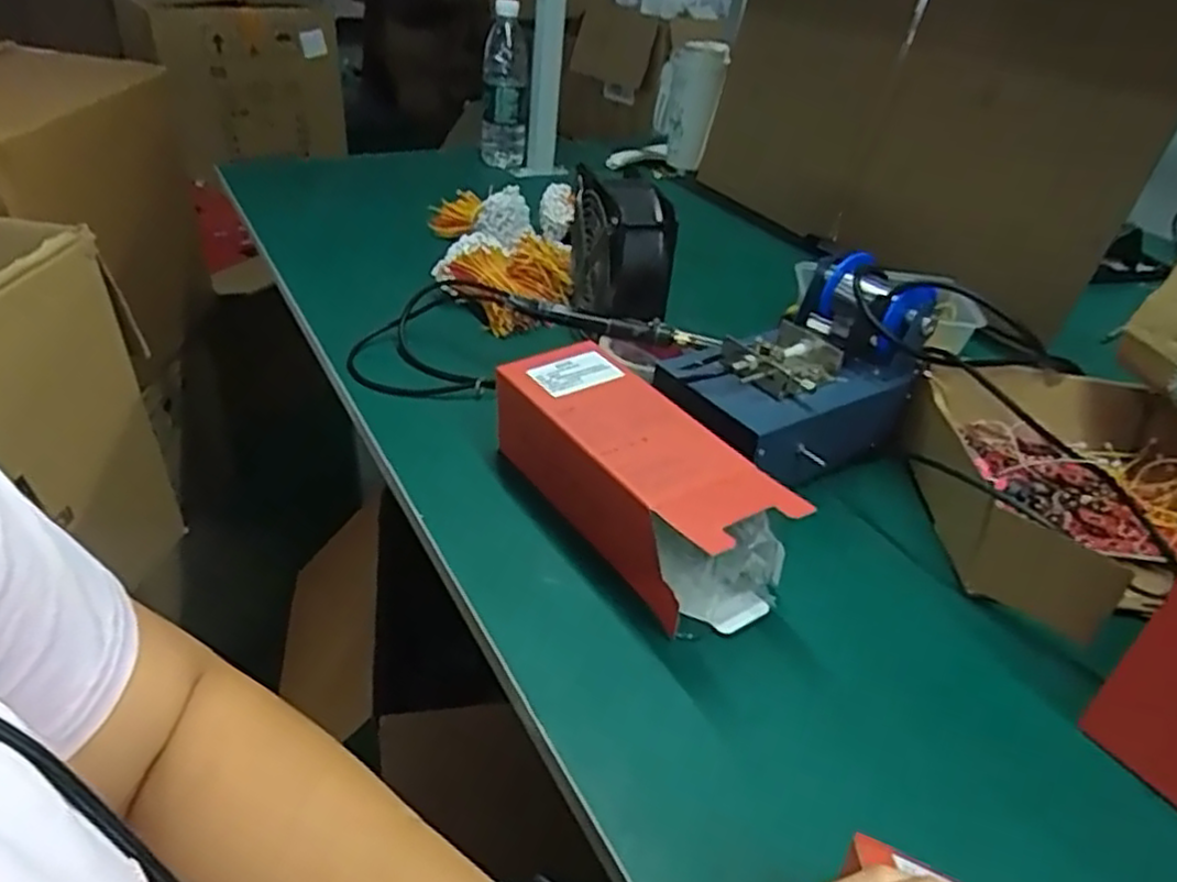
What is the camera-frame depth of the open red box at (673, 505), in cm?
52.6
